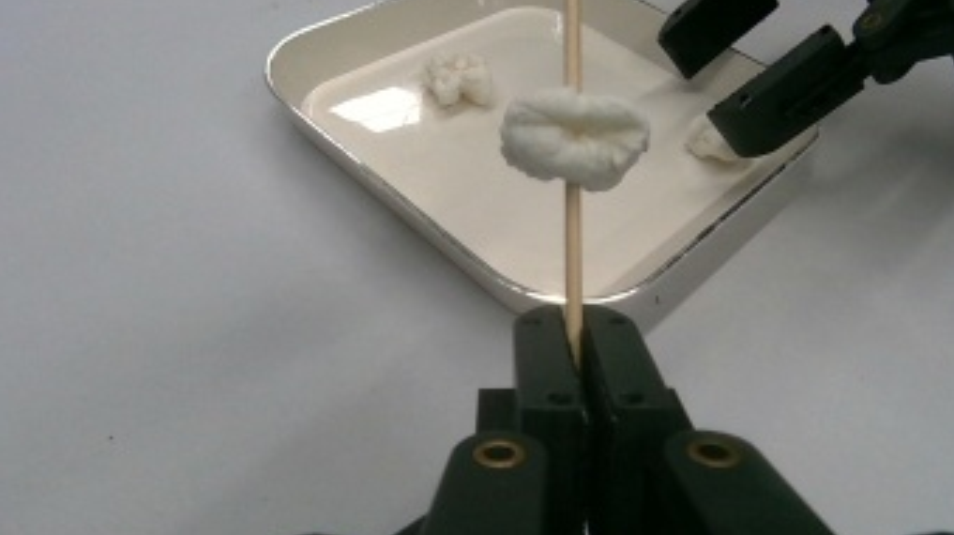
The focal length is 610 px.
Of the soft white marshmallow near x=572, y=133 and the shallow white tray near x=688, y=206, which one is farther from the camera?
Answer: the shallow white tray
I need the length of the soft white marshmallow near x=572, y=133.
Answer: 0.8 in
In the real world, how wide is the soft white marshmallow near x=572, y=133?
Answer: 0.5 in
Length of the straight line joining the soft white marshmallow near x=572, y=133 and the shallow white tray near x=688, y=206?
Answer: 4.8 in
